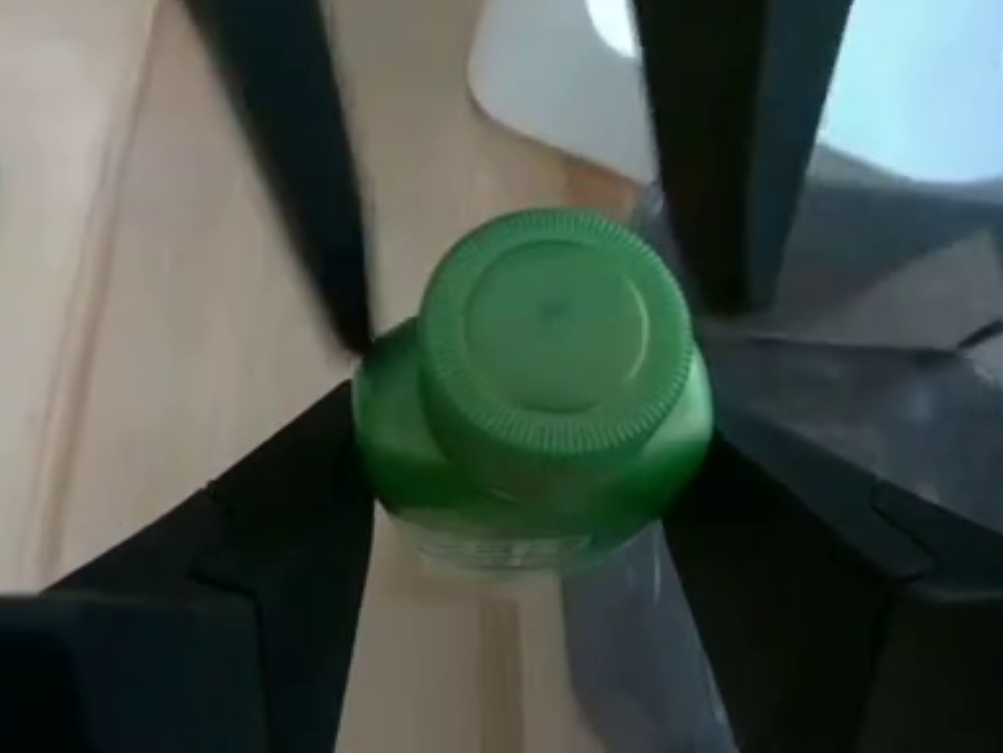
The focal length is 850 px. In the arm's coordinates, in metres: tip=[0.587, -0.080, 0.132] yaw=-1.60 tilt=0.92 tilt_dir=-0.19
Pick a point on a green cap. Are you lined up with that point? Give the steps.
Green cap: at (528, 377)
Where the gripper would land, going straight down: (533, 424)
Gap right in the picture ≈ -0.011 m
Gap up in the picture ≈ -0.009 m (measured parallel to the ground, though from here the point appears above the landing spot)
Picture right, in the arm's axes = (cos(yaw), sin(yaw)) = (cos(-1.60), sin(-1.60)) = (-0.029, -1.000)
Picture up, in the arm's axes = (-sin(yaw), cos(yaw)) = (1.000, -0.029)
Move = gap right * picture right + gap up * picture up = -0.011 * (-0.029, -1.000) + (-0.009) * (1.000, -0.029) = (-0.009, 0.011) m
Target = tip + move = (0.587, -0.080) + (-0.009, 0.011) = (0.578, -0.069) m
Distance to move = sqrt((-0.009)^2 + 0.011^2) = 0.014 m
Lined up (within 0.02 m)? 0.014 < 0.02, so yes
